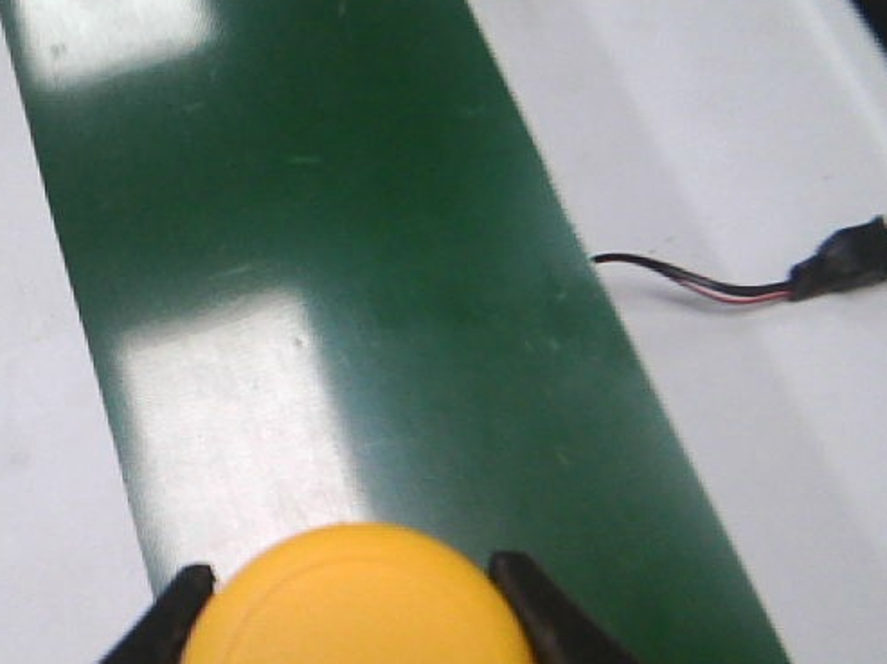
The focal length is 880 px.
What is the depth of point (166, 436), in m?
0.247
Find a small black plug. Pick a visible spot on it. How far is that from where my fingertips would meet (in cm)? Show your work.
Where the fingertips would meet: pixel (370, 629), depth ≈ 11.7 cm
Small black plug: pixel (859, 254), depth ≈ 32.3 cm
Ahead = object depth − fingertip depth = 32.3 − 11.7 = 20.6 cm
Right of the fingertips ≈ 18.2 cm
Down from the fingertips ≈ -7.9 cm
Distance = √(ahead² + right² + down²) = √(20.6² + 18.2² + (-7.9)²) = 28.6 cm
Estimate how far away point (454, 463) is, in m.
0.240
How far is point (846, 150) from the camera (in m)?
0.352
